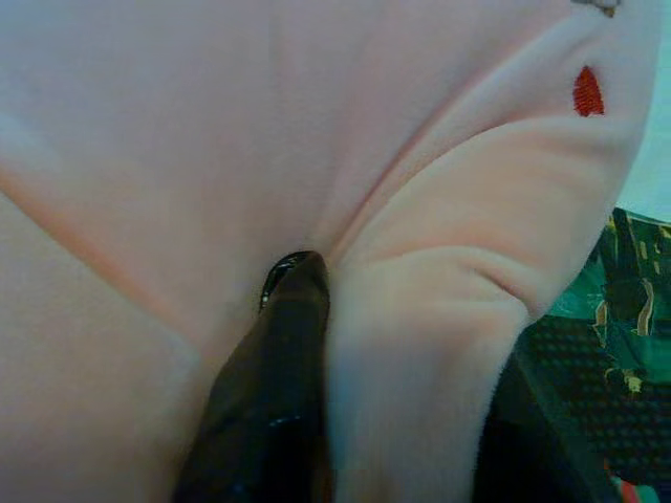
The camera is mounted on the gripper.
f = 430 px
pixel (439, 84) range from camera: 98 millimeters.
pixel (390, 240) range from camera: 82 millimeters.
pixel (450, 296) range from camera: 69 millimeters.
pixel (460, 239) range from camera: 78 millimeters.
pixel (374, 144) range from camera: 99 millimeters.
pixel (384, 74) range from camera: 97 millimeters.
